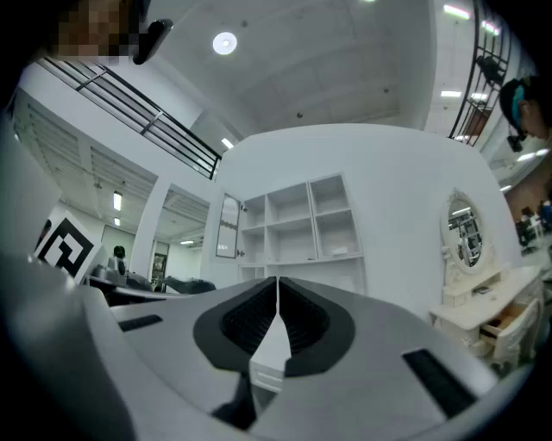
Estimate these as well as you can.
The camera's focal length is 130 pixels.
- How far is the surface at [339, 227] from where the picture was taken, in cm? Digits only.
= 107.1
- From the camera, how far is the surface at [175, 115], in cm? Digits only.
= 217.8
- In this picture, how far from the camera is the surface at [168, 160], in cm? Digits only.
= 174.9
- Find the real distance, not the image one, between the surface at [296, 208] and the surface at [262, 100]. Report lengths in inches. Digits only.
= 164.3
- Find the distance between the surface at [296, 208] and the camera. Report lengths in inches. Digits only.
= 52.5
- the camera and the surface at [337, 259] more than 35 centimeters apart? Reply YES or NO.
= YES
